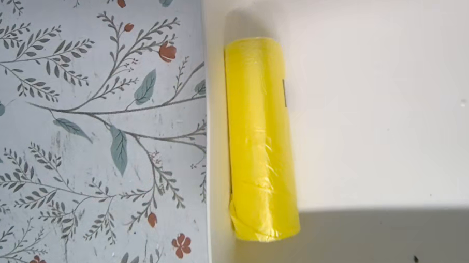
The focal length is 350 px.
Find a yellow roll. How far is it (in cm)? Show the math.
Position in the image: (263, 190)
Endpoints: (229, 142), (289, 137)
Size in pixels = √((289 − 229)² + (142 − 137)²) = 60 px
Actual size ≈ 4.2 cm
Distance from the camera = focal length × actual size ÷ size in pixels = 350 × 4.2 ÷ 60 = 24.5 cm
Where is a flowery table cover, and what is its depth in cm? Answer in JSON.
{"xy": [46, 166], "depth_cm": 30.4}
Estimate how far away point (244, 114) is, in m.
0.235
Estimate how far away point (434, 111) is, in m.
0.258
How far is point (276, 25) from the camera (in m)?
0.283
